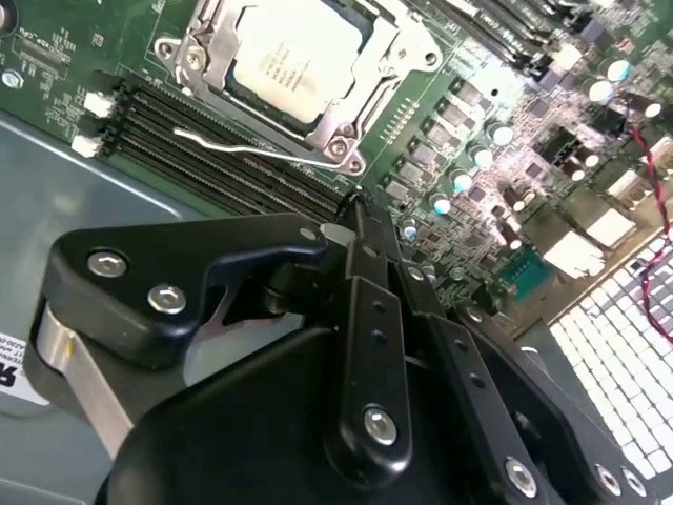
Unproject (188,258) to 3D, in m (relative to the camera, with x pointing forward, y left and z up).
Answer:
(0.085, 0.030, -0.002)

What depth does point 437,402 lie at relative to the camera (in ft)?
0.28

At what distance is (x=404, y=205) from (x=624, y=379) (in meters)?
0.12

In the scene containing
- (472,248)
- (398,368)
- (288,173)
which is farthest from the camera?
(472,248)

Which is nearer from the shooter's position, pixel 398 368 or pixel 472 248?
pixel 398 368

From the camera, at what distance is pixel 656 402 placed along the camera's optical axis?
5.80 inches

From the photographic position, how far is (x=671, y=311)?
0.515 ft

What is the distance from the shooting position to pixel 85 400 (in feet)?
0.24

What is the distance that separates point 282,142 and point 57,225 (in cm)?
9.7

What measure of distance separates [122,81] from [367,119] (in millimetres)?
102

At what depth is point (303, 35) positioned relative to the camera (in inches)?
6.36

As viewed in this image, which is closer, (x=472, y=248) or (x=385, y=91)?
(x=385, y=91)

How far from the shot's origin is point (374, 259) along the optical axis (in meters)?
0.12

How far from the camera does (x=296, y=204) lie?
0.21 m

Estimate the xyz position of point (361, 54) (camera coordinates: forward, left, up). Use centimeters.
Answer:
(16.6, -1.0, 7.8)

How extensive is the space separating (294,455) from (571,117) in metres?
0.19

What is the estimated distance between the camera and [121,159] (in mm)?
195

